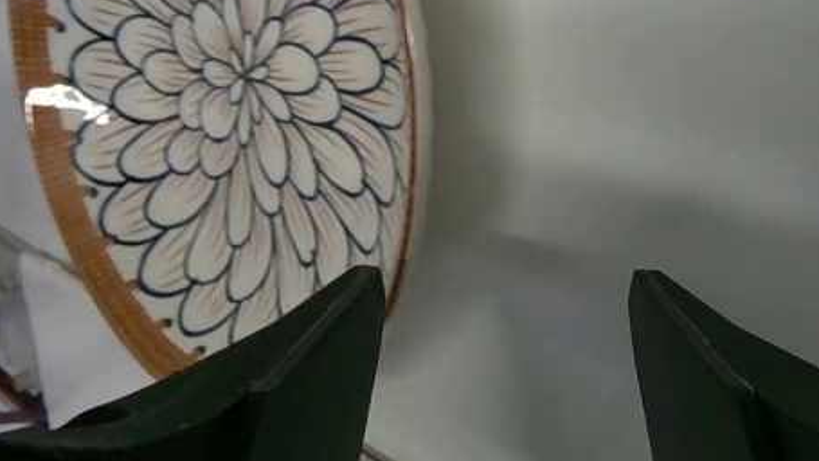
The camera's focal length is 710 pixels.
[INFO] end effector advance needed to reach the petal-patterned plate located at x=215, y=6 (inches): 4.1
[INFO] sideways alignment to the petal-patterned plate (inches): left: 3.5
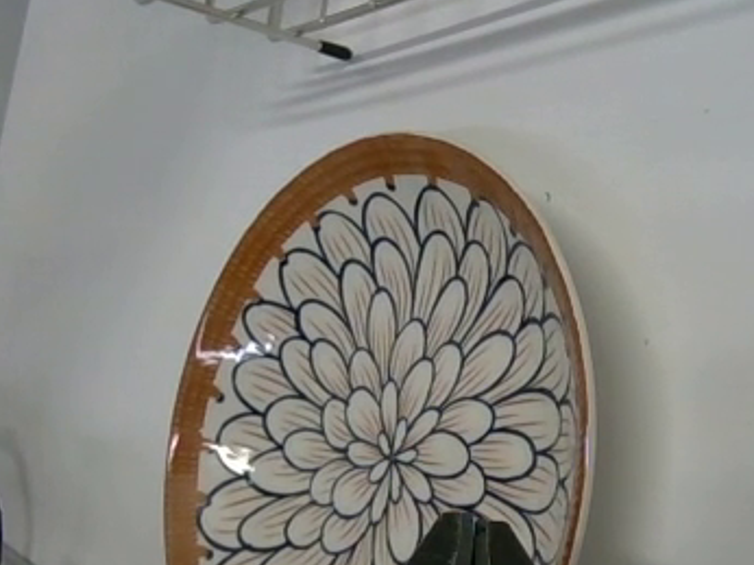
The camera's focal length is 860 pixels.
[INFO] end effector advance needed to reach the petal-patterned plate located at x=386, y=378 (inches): 4.7
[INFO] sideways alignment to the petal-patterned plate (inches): left: 1.1
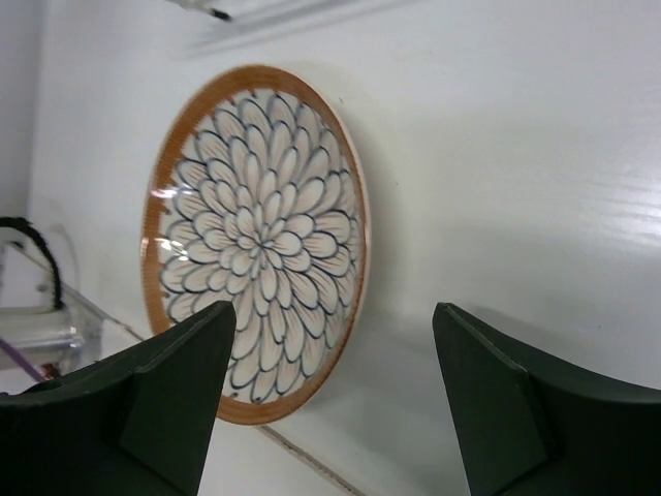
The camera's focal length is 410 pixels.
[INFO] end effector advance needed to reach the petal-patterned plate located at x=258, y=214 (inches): 4.1
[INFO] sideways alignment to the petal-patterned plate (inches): left: 1.8
